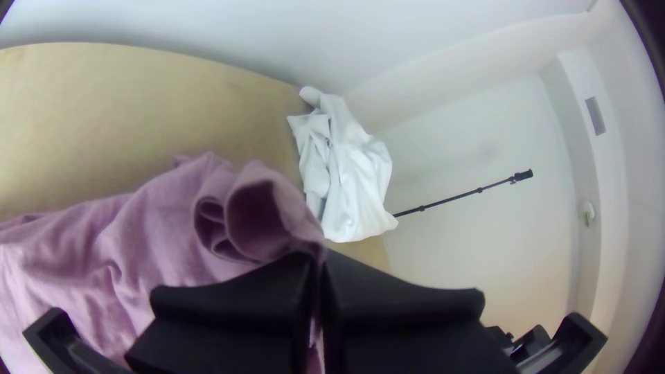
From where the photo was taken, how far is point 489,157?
1287 millimetres

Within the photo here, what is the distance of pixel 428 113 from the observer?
148.5 centimetres

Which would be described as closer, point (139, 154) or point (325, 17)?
point (139, 154)

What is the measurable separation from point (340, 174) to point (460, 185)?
1.417 meters

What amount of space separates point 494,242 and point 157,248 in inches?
64.04

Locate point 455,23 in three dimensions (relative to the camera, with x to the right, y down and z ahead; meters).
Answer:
(0.400, -0.482, 0.468)

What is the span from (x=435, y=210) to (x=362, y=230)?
1.217 m

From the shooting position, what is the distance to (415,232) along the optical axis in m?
1.453

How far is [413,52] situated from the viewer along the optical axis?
0.630 m

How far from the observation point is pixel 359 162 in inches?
16.00

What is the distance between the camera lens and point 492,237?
1173 millimetres

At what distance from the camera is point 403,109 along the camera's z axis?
1.262 meters

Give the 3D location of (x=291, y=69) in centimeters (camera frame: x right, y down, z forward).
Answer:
(-6.1, -30.8, 54.6)

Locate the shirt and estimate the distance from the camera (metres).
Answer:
(139, 235), 0.134 metres

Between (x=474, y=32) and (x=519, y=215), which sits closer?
(x=474, y=32)

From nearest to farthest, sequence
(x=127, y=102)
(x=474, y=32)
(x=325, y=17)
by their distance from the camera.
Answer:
(x=127, y=102), (x=325, y=17), (x=474, y=32)

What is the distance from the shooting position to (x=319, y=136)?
362 mm

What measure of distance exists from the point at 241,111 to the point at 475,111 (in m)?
1.652
